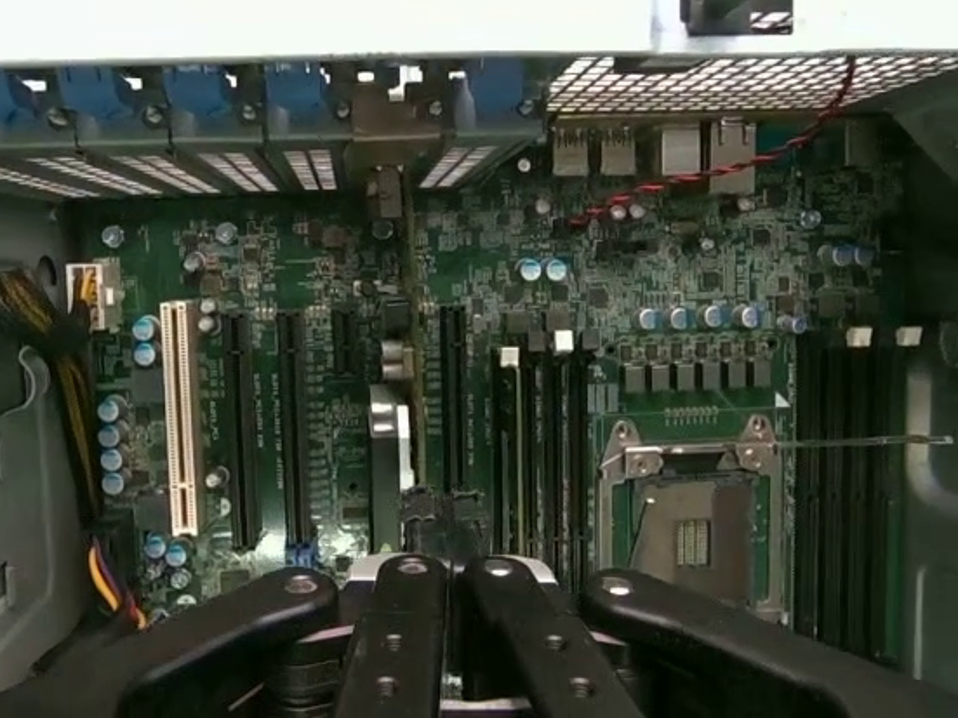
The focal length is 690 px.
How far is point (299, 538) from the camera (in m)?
0.263
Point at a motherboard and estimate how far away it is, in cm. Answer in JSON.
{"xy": [546, 362], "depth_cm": 26.2}
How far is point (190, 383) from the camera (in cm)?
24.8
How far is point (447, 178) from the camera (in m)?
0.223
